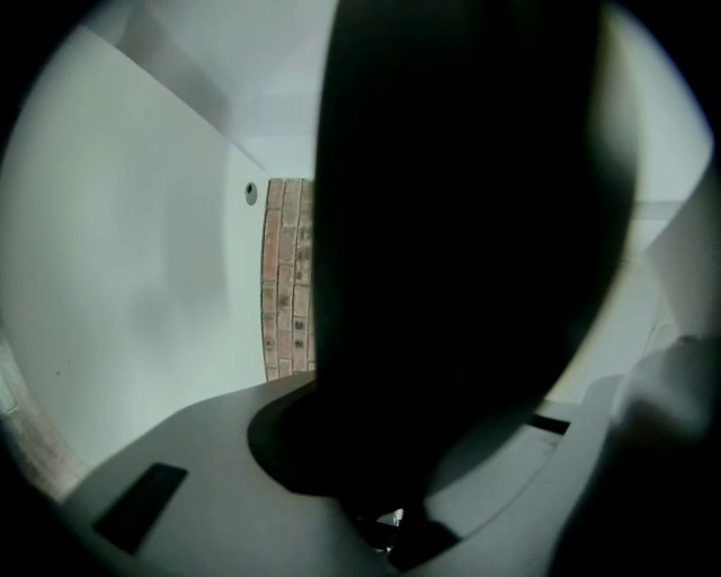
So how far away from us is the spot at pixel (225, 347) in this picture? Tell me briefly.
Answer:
I'd estimate 0.445 m.
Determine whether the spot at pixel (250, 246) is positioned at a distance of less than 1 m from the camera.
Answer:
yes
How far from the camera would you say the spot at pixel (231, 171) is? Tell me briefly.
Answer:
It's roughly 0.347 m from the lens.
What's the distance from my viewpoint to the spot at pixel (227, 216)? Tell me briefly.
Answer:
Looks like 0.383 m.
